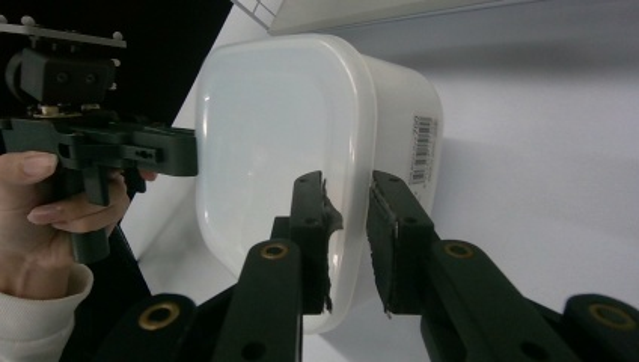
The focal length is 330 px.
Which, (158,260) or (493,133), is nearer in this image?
(493,133)

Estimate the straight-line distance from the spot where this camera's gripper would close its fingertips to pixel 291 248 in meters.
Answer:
0.047

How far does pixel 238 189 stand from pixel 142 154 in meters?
0.063

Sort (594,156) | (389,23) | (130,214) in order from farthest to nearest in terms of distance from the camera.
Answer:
1. (130,214)
2. (389,23)
3. (594,156)

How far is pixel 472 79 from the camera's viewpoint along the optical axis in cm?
17.7

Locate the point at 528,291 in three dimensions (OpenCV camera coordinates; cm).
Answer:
(8.2, 4.4, 12.8)

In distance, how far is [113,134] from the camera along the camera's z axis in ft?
0.624

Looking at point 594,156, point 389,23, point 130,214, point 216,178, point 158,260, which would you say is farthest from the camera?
point 130,214

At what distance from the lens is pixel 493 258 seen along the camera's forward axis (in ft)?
0.460

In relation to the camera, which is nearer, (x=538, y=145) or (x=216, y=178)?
(x=538, y=145)

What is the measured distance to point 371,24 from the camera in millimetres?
251

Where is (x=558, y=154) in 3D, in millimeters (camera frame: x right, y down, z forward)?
(101, -11, 137)

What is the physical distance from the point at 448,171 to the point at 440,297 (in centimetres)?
11.6

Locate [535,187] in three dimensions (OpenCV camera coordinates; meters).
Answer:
(0.092, 0.003, 0.138)

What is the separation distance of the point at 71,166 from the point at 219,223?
8.9 cm

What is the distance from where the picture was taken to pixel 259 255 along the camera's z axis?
67 mm

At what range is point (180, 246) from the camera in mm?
342

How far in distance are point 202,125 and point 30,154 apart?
0.098 meters

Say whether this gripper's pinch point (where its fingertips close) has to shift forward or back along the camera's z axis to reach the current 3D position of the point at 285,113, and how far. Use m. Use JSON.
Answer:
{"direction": "forward", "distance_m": 0.034}

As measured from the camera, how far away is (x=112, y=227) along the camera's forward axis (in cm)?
25.0

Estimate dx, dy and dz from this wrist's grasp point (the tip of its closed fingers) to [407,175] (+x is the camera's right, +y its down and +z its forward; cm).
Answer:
(2.8, -0.9, 2.4)

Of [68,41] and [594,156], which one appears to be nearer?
[594,156]

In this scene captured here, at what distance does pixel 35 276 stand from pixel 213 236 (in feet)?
0.552

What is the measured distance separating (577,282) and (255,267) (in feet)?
0.401

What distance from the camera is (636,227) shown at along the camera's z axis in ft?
0.372

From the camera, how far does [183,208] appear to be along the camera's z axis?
36.8cm

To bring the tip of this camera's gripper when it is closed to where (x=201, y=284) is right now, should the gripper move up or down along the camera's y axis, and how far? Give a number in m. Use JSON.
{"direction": "down", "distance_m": 0.085}
